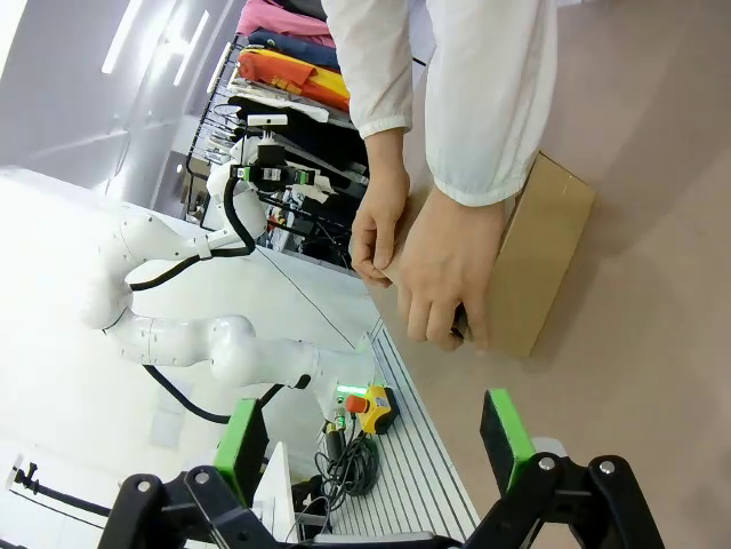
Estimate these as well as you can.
- nearer of the spot at pixel [33, 166] and the spot at pixel [509, 516]: The spot at pixel [509, 516]
- camera range to the spot at pixel [388, 434]: 33.7 inches
- real distance the spot at pixel [33, 166] to the spot at pixel [509, 516]: 115.5 inches
- the spot at pixel [256, 439] camera distance: 5.1 inches
- depth reading for the spot at pixel [53, 136]: 81.1 inches
- range the spot at pixel [699, 205] to the spot at pixel [256, 439]: 13.3 inches
- the spot at pixel [458, 225] distance from the spot at pixel [53, 136]: 114.3 inches
- the spot at pixel [699, 205] z-depth: 9.6 inches
